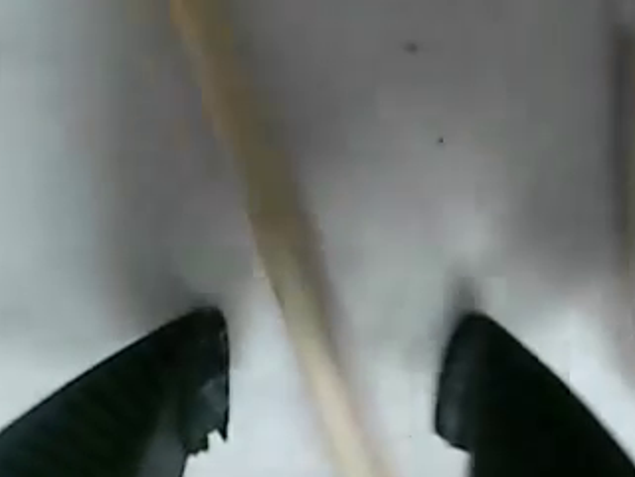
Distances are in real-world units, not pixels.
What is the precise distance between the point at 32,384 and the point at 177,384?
0.104 feet

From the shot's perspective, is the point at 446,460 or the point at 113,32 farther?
the point at 446,460

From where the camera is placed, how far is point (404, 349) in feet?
0.445

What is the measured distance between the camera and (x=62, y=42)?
0.109 m

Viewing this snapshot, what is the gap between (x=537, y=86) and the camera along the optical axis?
0.119 metres

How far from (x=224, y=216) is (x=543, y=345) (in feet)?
0.174

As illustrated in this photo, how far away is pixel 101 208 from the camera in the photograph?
0.120 meters

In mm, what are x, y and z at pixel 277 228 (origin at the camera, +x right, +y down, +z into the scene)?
(-6, -1, 124)

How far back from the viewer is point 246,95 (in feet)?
0.377

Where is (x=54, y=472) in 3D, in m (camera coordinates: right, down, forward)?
(-0.028, 0.025, 0.095)

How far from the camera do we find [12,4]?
106mm

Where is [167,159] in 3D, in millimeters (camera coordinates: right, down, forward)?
(-20, -11, 118)

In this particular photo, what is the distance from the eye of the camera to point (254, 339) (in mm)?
132

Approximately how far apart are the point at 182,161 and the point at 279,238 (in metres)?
0.018

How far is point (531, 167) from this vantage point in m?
0.125

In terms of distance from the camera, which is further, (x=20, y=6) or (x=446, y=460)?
(x=446, y=460)

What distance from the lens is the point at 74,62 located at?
4.35 inches

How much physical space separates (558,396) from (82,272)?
0.065 meters

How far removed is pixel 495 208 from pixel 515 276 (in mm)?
12

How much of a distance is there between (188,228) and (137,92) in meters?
0.021
